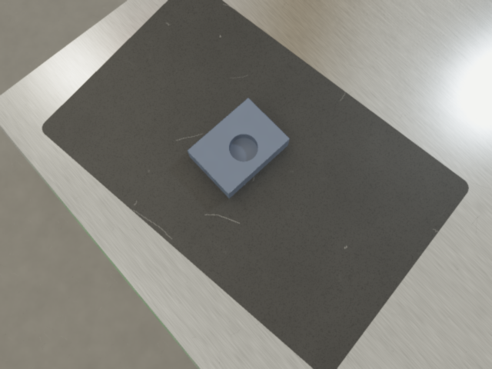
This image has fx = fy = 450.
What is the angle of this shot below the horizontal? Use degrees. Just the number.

76

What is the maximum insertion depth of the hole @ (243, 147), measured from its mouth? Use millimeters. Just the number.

11

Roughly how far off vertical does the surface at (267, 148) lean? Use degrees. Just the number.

90

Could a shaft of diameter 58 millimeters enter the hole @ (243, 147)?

no

